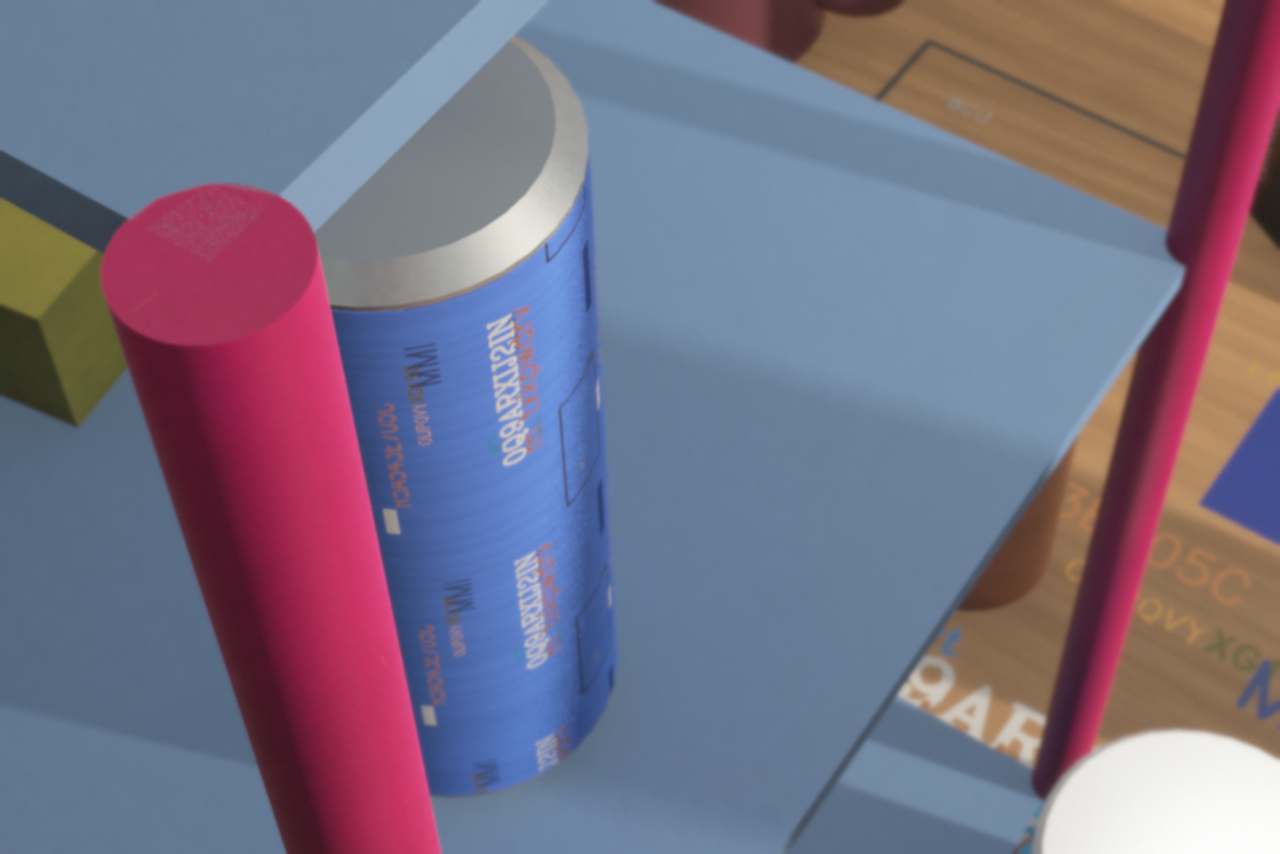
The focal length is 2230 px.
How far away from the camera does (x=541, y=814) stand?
372 millimetres

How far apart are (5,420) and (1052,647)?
1.129 ft

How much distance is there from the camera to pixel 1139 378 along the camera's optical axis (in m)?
0.475

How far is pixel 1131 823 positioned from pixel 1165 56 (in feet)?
1.248

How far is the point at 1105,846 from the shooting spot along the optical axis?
1.675 feet

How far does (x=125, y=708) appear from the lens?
0.386 metres

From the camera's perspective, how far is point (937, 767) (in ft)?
2.064

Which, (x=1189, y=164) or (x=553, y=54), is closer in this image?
(x=1189, y=164)

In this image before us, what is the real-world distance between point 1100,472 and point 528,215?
0.453 metres

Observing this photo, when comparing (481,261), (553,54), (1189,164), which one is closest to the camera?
(481,261)

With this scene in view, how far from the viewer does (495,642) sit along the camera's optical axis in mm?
334

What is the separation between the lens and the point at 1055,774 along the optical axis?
0.609 meters

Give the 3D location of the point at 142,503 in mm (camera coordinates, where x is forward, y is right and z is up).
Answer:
(413, -92, -14)

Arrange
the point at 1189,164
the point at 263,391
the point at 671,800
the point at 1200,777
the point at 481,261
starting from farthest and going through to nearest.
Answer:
the point at 1200,777 → the point at 1189,164 → the point at 671,800 → the point at 481,261 → the point at 263,391

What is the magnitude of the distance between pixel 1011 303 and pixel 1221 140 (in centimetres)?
5.1

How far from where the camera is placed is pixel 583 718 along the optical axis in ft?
1.214

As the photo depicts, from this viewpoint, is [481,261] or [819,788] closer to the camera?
[481,261]

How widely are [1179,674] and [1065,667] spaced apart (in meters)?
0.096

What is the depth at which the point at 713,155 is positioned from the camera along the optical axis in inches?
18.25

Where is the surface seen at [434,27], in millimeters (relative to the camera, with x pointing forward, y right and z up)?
(160, -15, 29)

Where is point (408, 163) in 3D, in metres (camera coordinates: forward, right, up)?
(0.278, -0.029, 0.033)

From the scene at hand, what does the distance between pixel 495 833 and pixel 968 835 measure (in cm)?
27.5
